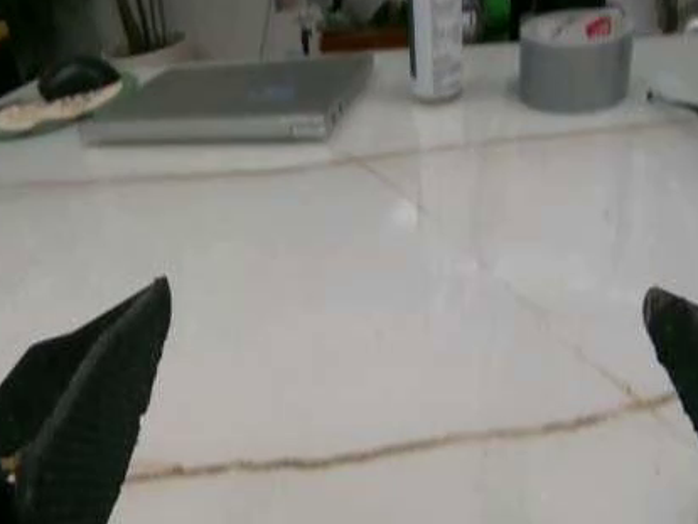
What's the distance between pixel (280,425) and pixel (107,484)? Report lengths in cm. 18.9 cm
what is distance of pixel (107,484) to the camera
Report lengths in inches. 3.4 in
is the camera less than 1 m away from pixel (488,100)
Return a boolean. true
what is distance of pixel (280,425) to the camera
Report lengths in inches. 10.7 in
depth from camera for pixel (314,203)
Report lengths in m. 0.445 m
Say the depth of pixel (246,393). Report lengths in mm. 292 mm
